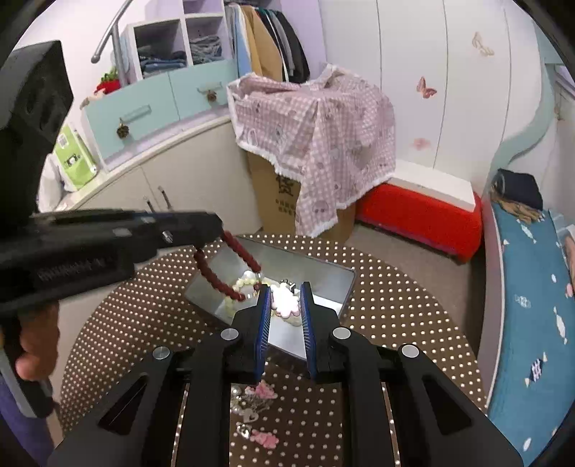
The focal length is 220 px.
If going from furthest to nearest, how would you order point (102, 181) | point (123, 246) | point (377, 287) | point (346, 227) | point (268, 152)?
point (346, 227) → point (268, 152) → point (102, 181) → point (377, 287) → point (123, 246)

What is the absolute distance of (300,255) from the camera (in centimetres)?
21.6

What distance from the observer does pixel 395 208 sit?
1.11 meters

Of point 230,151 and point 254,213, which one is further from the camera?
point 254,213

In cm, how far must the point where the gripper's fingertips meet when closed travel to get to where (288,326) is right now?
11.9

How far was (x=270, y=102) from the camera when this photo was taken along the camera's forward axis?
73.9 cm

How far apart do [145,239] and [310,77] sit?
151.3 cm

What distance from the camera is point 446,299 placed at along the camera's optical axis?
2.943ft

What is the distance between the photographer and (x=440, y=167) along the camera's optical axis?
1087 mm

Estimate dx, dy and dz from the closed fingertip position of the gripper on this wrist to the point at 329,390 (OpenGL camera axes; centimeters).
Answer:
(4.2, -10.8, -4.4)

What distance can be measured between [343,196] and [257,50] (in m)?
0.86

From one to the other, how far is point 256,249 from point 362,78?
4.178 feet

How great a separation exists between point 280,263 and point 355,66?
138.1 centimetres

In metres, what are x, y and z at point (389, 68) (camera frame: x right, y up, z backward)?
(0.613, 0.991, -0.891)

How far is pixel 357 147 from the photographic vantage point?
856 millimetres

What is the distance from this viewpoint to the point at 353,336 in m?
0.08

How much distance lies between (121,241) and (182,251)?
303 millimetres

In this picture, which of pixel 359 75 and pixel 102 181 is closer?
pixel 102 181

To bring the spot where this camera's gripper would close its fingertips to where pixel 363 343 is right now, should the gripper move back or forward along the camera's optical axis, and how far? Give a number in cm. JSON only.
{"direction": "back", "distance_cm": 5.8}

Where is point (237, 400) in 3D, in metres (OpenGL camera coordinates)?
(-0.044, -0.155, -0.169)

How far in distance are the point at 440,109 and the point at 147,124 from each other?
58.18 inches

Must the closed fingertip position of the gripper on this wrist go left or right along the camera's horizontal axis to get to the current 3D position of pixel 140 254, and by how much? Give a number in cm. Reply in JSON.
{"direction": "left", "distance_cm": 5.5}

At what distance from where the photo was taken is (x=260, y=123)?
0.82 metres

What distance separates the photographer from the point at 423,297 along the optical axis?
228 millimetres

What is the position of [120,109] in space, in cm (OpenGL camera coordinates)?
(-60.9, 48.7, -55.5)

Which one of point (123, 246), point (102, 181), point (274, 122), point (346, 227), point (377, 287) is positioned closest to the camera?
point (123, 246)

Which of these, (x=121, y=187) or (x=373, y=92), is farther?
(x=373, y=92)
